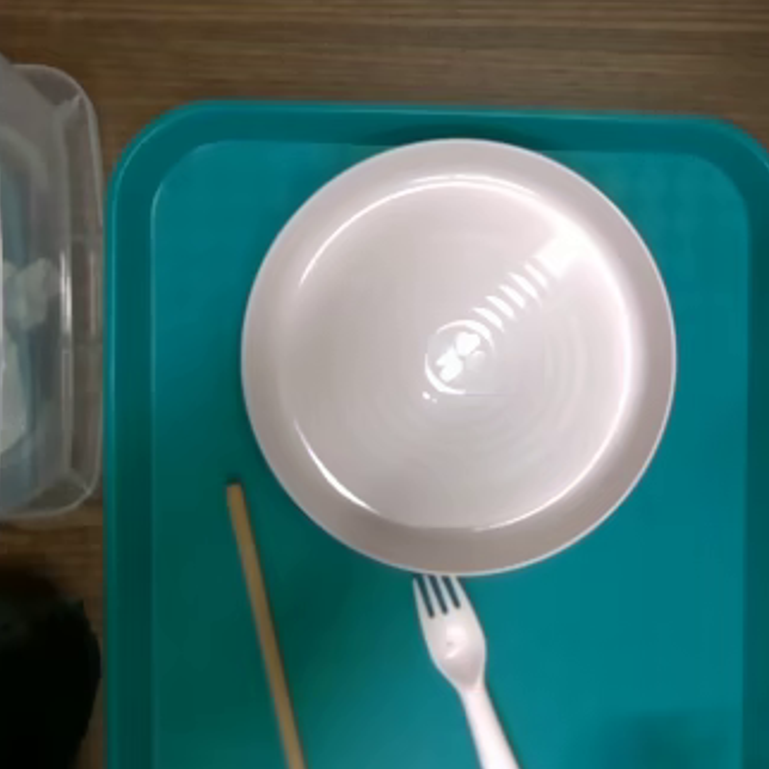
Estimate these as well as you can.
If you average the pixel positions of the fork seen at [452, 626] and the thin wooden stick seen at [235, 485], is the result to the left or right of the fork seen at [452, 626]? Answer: left
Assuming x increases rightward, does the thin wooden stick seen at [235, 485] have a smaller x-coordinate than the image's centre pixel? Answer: yes
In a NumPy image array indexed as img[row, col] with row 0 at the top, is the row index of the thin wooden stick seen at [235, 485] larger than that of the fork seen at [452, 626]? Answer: no
